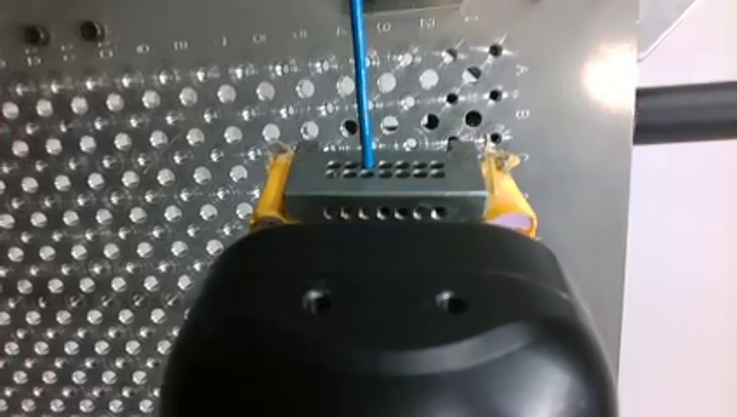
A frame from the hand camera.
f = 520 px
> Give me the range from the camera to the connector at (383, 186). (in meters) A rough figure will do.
The connector at (383, 186) sits about 0.12m away.
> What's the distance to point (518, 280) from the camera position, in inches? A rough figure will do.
Looks like 3in.
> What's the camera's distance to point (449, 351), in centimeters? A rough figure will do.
7cm from the camera.
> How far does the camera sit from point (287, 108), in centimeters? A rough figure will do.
The camera is 26cm from point (287, 108).
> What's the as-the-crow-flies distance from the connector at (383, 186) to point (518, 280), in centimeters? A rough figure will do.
I get 5cm.
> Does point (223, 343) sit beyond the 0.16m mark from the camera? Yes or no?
No
